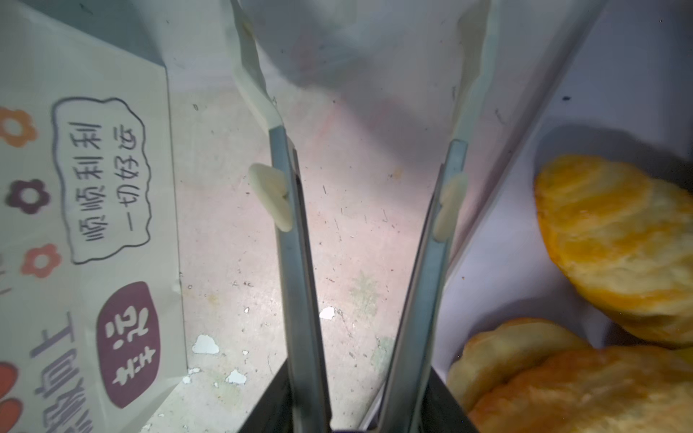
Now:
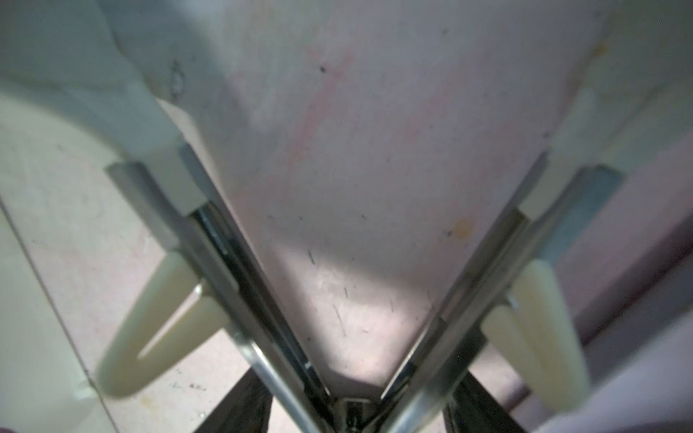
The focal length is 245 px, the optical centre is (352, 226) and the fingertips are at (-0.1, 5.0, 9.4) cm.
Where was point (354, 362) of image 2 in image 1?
[345, 260]
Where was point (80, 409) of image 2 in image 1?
[172, 298]
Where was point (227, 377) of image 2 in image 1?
[269, 275]
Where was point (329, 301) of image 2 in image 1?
[333, 217]
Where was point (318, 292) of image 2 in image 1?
[327, 211]
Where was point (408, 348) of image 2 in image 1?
[376, 248]
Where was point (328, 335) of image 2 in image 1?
[331, 240]
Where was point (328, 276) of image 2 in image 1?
[333, 201]
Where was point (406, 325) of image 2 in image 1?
[373, 232]
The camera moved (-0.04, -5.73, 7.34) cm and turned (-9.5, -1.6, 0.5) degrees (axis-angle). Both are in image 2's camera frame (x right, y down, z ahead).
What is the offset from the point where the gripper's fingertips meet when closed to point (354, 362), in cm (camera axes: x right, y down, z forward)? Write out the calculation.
Match in image 1: (345, 260)
Lens distortion: small
With the camera's turn undone = (345, 260) rotated by (9.5, 1.6, -0.5) degrees = (352, 219)
Shift in y = 219 − 362 = -143 px
Pixels from centre = 219 − 226 = -7 px
Depth = (focal length × move down − pixels from centre × move ahead) / shift = (245 × (-5.73) − (-7) × 7.34) / (-143) = (-1403.85 − (-51.38)) / (-143) = -1352.47 / (-143) = 9.5 cm
Right of the camera ≈ 0.1 cm
Down from the camera ≈ 4.9 cm
Offset = (right, down, depth) − fingertips = (0.1, 4.9, 9.5) − (-0.1, 5.0, 9.4) = (0.2, -0.1, 0.1) cm
If I closed now, would that point be between the fingertips? yes
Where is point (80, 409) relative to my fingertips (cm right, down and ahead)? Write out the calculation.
Match in image 1: (172, 298)
Lens distortion: small
With the camera's turn undone = (172, 298) rotated by (9.5, 1.6, -0.5) degrees = (189, 256)
Shift in y = 256 − 409 = -153 px
Pixels from centre = 256 − 226 = 30 px
Depth = (focal length × move down − pixels from centre × move ahead) / shift = (245 × (-5.73) − 30 × 7.34) / (-153) = (-1403.85 − 220.2) / (-153) = -1624.05 / (-153) = 10.6 cm
Right of the camera ≈ -11.9 cm
Down from the camera ≈ 7.4 cm
Offset = (right, down, depth) − fingertips = (-11.9, 7.4, 10.6) − (-0.1, 5.0, 9.4) = (-11.8, 2.4, 1.2) cm
If I closed now, would that point be between the fingertips? no
